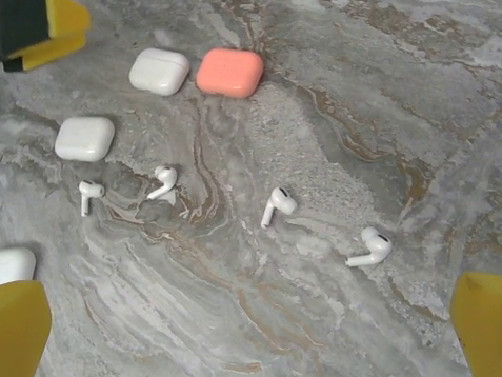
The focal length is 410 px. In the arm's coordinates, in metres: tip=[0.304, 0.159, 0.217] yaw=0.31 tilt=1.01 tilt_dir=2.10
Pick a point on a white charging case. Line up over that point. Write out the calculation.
White charging case: at (158, 72)
Where the gripper would land: (351, 343)
Offset right in the picture: about -0.149 m
Offset up in the picture: about 0.236 m
Picture right, in the arm's axes = (cos(yaw), sin(yaw)) = (cos(0.31), sin(0.31)) = (0.952, 0.305)
Picture up, in the arm's axes = (-sin(yaw), cos(yaw)) = (-0.305, 0.952)
Move = offset right * picture right + offset up * picture up = -0.149 * (0.952, 0.305) + 0.236 * (-0.305, 0.952) = (-0.214, 0.179) m
Target = tip + move = (0.304, 0.159) + (-0.214, 0.179) = (0.090, 0.338) m
Distance to move = sqrt((-0.214)^2 + 0.179^2) = 0.279 m
Lined up to begin with (within 0.02 m)? 0.279 >= 0.02, so no
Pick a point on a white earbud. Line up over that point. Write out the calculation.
White earbud: at (378, 244)
Where the gripper would land: (351, 343)
Offset right in the picture: about 0.026 m
Offset up in the picture: about 0.058 m
Picture right, in the arm's axes = (cos(yaw), sin(yaw)) = (cos(0.31), sin(0.31)) = (0.952, 0.305)
Picture up, in the arm's axes = (-sin(yaw), cos(yaw)) = (-0.305, 0.952)
Move = offset right * picture right + offset up * picture up = 0.026 * (0.952, 0.305) + 0.058 * (-0.305, 0.952) = (0.007, 0.063) m
Target = tip + move = (0.304, 0.159) + (0.007, 0.063) = (0.311, 0.222) m
Distance to move = sqrt(0.007^2 + 0.063^2) = 0.063 m
Lined up to begin with (within 0.02 m)? 0.063 >= 0.02, so no
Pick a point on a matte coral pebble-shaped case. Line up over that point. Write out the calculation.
Matte coral pebble-shaped case: at (228, 72)
Where the gripper would land: (351, 343)
Offset right in the picture: about -0.076 m
Offset up in the picture: about 0.214 m
Picture right, in the arm's axes = (cos(yaw), sin(yaw)) = (cos(0.31), sin(0.31)) = (0.952, 0.305)
Picture up, in the arm's axes = (-sin(yaw), cos(yaw)) = (-0.305, 0.952)
Move = offset right * picture right + offset up * picture up = -0.076 * (0.952, 0.305) + 0.214 * (-0.305, 0.952) = (-0.138, 0.181) m
Target = tip + move = (0.304, 0.159) + (-0.138, 0.181) = (0.166, 0.340) m
Distance to move = sqrt((-0.138)^2 + 0.181^2) = 0.228 m
Lined up to begin with (within 0.02 m)? 0.228 >= 0.02, so no
